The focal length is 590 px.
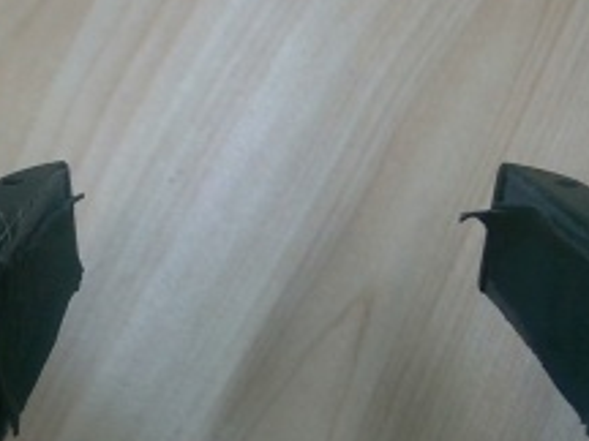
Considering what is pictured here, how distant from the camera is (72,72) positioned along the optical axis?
0.577ft

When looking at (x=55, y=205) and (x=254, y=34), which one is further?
(x=254, y=34)

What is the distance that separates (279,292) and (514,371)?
0.053m

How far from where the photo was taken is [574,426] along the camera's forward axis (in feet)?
0.407

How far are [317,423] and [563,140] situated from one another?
0.088 meters

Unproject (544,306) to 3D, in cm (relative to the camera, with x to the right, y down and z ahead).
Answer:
(3.7, 1.3, 9.3)

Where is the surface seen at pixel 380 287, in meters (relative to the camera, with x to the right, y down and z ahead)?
(0.019, 0.015, 0.139)

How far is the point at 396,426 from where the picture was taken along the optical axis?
128 mm

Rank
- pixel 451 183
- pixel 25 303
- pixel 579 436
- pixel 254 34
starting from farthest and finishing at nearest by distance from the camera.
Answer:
pixel 254 34
pixel 451 183
pixel 579 436
pixel 25 303

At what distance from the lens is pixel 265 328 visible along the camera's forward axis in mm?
139

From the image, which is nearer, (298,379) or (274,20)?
(298,379)

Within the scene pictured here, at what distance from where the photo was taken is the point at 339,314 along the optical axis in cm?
13.8

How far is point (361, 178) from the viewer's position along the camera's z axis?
0.150m

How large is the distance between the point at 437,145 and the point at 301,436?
77mm

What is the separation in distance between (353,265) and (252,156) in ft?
0.130

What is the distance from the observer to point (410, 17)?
0.543ft

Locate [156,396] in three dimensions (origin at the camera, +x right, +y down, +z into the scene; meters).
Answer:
(-0.032, 0.041, 0.136)

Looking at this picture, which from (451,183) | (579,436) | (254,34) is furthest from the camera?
(254,34)

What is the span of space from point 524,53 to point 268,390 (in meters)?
0.106

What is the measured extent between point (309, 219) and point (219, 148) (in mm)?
32

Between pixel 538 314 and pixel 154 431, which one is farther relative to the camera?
pixel 154 431

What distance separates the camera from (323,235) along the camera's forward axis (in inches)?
5.72

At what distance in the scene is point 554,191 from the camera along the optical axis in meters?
0.093
